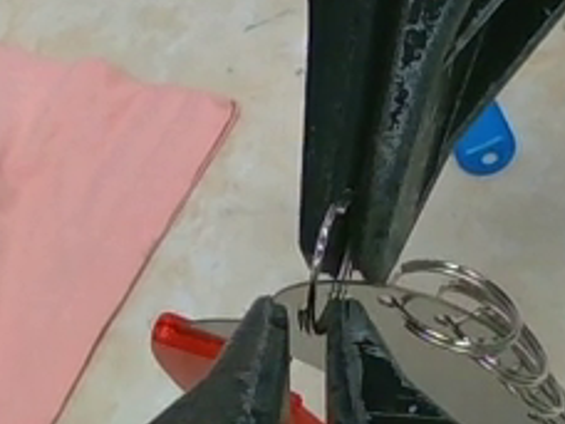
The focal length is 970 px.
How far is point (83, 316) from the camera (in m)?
0.380
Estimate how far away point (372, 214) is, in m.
0.146
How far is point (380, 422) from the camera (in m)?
0.099
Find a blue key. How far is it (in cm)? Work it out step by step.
Position in the image: (484, 150)
Edge pixels: (464, 169), (507, 125)
Size in pixels = √((507 − 464)² + (169 − 125)²) = 62 px
Real size ≈ 2.2 cm
Distance = focal length × real size / size in pixels = 970 × 2.2 / 62 = 34.4 cm
